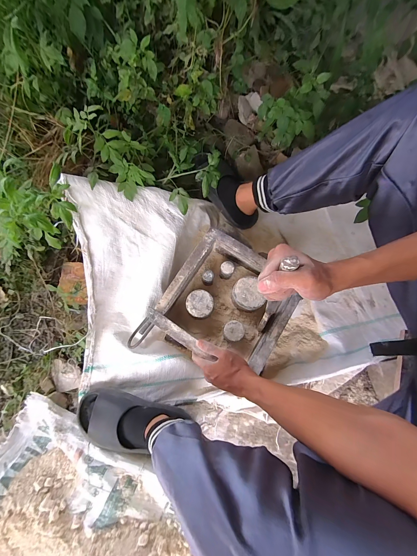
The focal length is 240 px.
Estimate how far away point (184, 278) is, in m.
0.481
